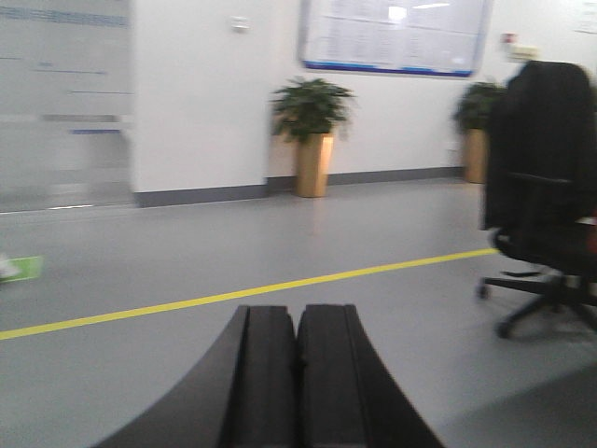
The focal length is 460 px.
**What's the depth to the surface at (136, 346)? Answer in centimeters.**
174.6 centimeters

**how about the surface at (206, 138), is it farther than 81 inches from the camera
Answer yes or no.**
yes

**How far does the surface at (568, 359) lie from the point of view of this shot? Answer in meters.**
1.682 meters

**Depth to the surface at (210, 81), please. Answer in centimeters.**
312.5 centimeters

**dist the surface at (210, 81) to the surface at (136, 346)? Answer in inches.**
76.8 inches

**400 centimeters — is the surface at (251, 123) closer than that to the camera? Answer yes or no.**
yes

